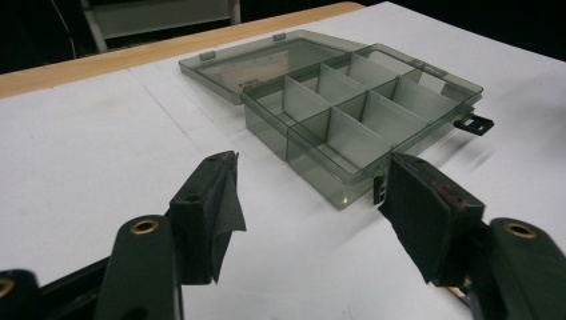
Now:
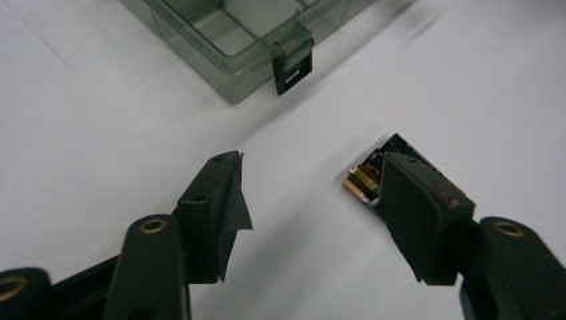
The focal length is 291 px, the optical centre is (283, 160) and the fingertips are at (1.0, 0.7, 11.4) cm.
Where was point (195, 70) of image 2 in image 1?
[310, 182]
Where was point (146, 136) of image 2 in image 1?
[275, 228]
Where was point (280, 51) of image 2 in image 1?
[382, 172]
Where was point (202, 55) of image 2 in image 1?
[322, 171]
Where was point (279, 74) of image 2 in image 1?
[378, 188]
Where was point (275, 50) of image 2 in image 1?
[377, 171]
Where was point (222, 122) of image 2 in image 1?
[332, 221]
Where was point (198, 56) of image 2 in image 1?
[317, 170]
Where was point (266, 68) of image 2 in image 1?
[367, 184]
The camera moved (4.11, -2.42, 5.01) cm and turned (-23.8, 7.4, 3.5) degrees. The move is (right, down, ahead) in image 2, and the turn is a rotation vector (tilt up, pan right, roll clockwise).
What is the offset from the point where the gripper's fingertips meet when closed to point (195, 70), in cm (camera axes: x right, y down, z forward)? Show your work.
Same point in image 1: (310, 182)
Lens distortion: small
Corrected for the turn = (310, 182) rotated by (23.8, -7.4, -3.5) degrees = (270, 57)
Disparity in x = 270 - 195 = 75 px
Pixels from centre = 270 - 283 = -13 px
Depth = (focal length × move right - pixels from centre × move ahead) / disparity = (291 × 4.11 - (-13) × 5.01) / 75 = (1196.01 - (-65.13)) / 75 = 1261.14 / 75 = 16.8 cm
Right of the camera = (x - centre x) × depth / focal length = (195 - 283) × 16.8 / 291 = -5.1 cm
Down from the camera = (y - centre y) × depth / focal length = (70 - 160) × 16.8 / 291 = -5.2 cm
From the fingertips = (right, down, depth) - fingertips = (-5.1, -5.2, 16.8) - (1.0, 0.7, 11.4) = (-6.1, -5.9, 5.4) cm
Is that point where the fingertips would close? no
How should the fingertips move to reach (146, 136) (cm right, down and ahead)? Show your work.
Same point in image 1: (275, 228)
Lens distortion: small
Corrected for the turn = (275, 228) rotated by (23.8, -7.4, -3.5) degrees = (237, 107)
Disparity in x = 237 - 146 = 91 px
Pixels from centre = 237 - 283 = -46 px
Depth = (focal length × move right - pixels from centre × move ahead) / disparity = (291 × 4.11 - (-46) × 5.01) / 91 = (1196.01 - (-230.46)) / 91 = 1426.47 / 91 = 15.7 cm
Right of the camera = (x - centre x) × depth / focal length = (146 - 283) × 15.7 / 291 = -7.4 cm
Down from the camera = (y - centre y) × depth / focal length = (136 - 160) × 15.7 / 291 = -1.3 cm
From the fingertips = (right, down, depth) - fingertips = (-7.4, -1.3, 15.7) - (1.0, 0.7, 11.4) = (-8.4, -2.0, 4.3) cm
Is that point where the fingertips would close? no
